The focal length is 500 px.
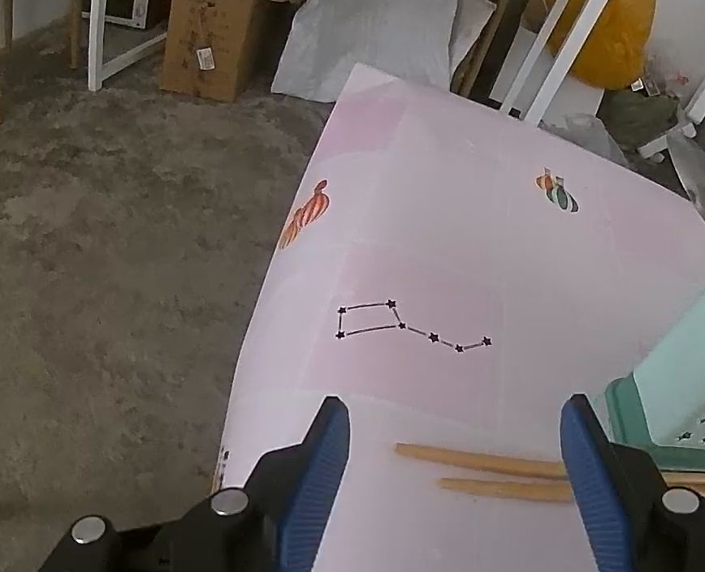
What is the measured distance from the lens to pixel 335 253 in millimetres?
284

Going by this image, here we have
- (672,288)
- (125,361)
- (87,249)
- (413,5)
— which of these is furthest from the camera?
(413,5)

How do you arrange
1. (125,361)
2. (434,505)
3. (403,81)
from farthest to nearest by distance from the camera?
1. (125,361)
2. (403,81)
3. (434,505)

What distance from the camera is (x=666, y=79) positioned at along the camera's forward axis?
160.3 centimetres

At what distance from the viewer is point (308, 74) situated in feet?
4.28

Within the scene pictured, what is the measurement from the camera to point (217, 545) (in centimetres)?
6.9

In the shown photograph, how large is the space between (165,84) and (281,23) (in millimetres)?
372

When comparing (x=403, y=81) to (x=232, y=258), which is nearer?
(x=403, y=81)

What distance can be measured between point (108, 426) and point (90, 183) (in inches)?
21.50

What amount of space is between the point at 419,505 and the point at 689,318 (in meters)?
0.15

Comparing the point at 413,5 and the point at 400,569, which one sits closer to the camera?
the point at 400,569

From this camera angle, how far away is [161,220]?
93.0 centimetres

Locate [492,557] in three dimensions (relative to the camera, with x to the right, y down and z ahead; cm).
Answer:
(5.1, 11.0, 17.4)

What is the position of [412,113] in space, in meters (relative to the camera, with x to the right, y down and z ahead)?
(0.048, -0.149, 0.414)

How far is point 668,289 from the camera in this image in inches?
13.33

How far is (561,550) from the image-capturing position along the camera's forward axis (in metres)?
0.18

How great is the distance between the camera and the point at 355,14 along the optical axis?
121.4 centimetres

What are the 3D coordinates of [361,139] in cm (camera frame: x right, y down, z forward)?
(0.4, -11.2, 37.6)

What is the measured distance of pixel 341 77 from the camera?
1338 mm

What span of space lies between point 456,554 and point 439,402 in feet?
0.23

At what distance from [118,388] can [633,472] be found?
29.17 inches

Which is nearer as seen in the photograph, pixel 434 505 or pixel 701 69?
pixel 434 505

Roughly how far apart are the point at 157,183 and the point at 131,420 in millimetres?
530
